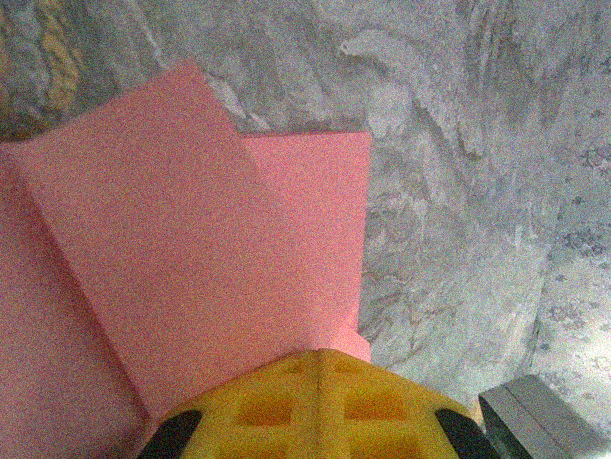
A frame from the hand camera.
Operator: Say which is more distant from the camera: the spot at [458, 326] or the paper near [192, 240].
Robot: spot at [458, 326]
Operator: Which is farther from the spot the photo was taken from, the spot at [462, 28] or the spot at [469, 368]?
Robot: spot at [469, 368]
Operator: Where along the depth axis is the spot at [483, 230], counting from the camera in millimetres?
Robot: 207
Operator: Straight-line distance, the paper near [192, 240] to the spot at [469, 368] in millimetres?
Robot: 245
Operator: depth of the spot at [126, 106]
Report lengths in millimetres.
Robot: 51
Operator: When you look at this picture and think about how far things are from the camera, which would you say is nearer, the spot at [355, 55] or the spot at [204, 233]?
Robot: spot at [204, 233]
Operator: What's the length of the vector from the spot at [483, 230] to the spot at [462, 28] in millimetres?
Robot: 112
